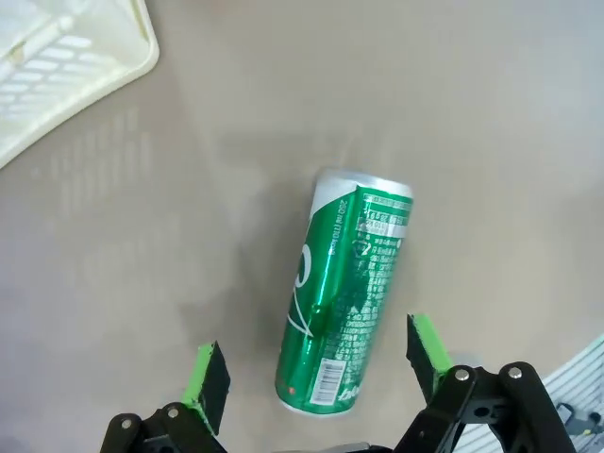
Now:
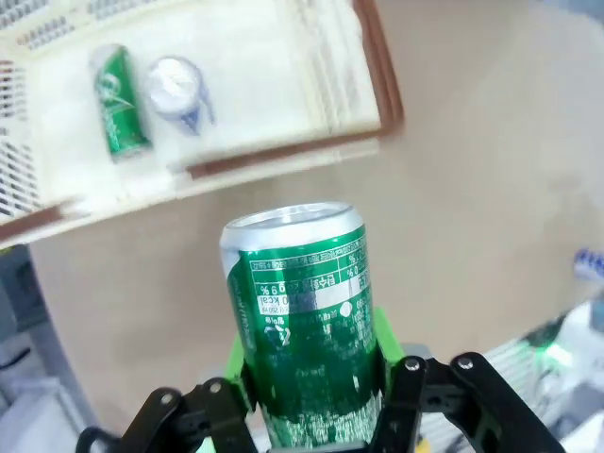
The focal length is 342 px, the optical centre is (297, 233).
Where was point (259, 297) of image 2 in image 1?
moved
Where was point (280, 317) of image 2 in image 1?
moved
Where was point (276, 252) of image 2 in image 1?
moved
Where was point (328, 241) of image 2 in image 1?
moved
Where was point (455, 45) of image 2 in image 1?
out of view
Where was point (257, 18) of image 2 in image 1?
out of view
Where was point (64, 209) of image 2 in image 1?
out of view
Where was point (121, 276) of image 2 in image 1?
out of view
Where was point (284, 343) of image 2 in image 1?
moved
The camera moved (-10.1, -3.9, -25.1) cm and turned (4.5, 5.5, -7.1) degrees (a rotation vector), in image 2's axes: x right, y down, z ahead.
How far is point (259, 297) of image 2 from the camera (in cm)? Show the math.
Match in image 1: it moved, so can't triangulate
Depth: about 12.2 cm
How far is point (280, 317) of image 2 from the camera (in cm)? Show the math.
Match in image 1: it moved, so can't triangulate
Depth: about 12.0 cm
